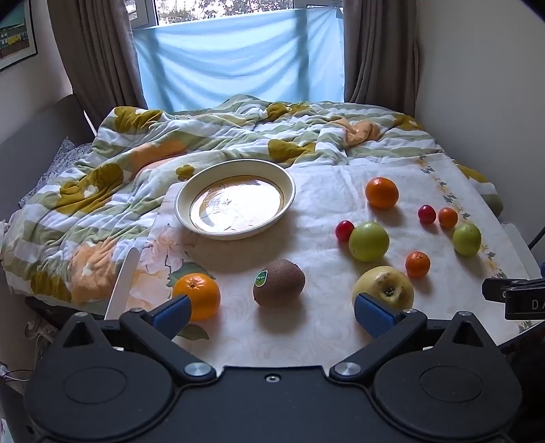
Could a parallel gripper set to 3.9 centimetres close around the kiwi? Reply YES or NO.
NO
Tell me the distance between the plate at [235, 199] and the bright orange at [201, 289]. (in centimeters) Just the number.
20.0
